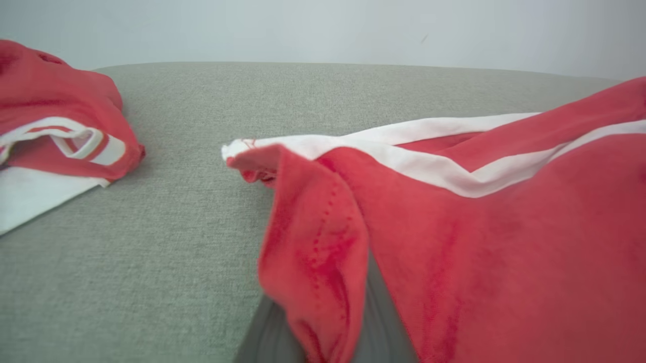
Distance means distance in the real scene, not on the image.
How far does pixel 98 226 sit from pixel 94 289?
0.040 metres

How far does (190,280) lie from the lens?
0.125 meters

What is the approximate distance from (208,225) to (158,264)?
3.2cm

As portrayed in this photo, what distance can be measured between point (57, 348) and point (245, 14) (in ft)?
1.686

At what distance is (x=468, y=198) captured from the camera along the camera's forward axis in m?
0.153

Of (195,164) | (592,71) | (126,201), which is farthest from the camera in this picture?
(592,71)

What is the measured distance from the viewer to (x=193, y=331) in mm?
112

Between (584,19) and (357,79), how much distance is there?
0.568m

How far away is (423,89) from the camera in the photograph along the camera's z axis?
0.898 feet

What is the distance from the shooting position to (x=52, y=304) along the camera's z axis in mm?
115

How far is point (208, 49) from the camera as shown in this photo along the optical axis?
0.466 meters

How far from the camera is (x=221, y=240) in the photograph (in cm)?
13.8

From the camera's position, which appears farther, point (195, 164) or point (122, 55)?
point (122, 55)

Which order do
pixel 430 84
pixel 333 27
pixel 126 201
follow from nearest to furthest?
1. pixel 126 201
2. pixel 430 84
3. pixel 333 27

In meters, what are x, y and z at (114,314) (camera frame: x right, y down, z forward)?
(-0.101, 0.059, 0.114)

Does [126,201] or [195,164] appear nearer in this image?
[126,201]

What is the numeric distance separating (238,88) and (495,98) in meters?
0.281

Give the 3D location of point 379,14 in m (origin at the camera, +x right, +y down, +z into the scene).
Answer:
(0.104, -0.332, 0.447)

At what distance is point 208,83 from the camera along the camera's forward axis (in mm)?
263

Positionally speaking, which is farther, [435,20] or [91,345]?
[435,20]

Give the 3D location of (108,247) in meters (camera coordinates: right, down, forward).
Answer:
(-0.121, 0.031, 0.134)

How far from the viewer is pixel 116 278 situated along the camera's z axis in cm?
12.4

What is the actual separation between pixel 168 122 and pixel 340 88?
6.67 inches
